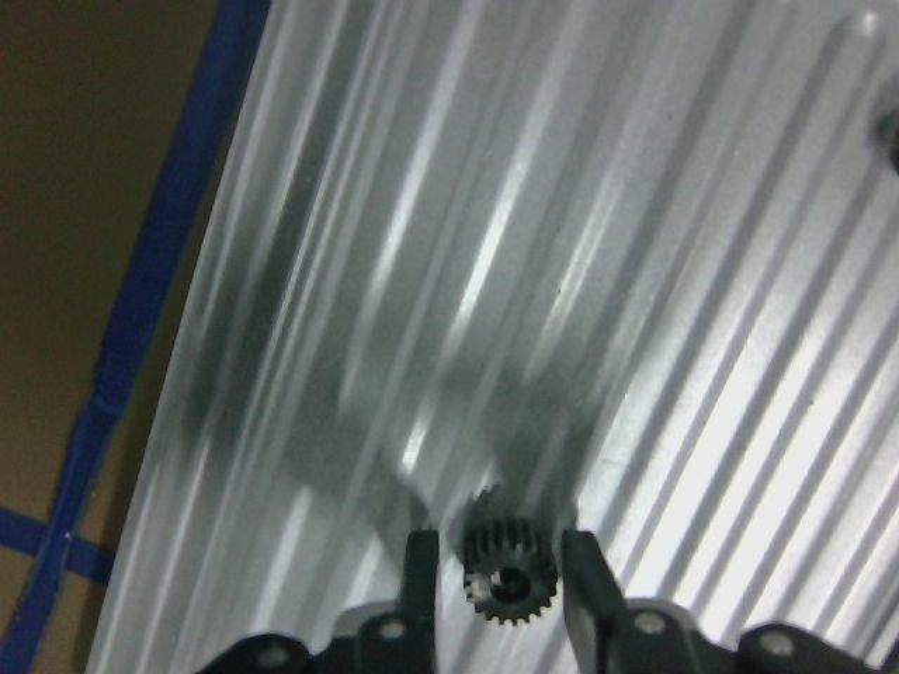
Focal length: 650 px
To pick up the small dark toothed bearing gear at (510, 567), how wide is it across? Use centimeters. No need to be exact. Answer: 2 centimeters
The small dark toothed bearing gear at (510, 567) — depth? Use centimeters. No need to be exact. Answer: 15 centimeters
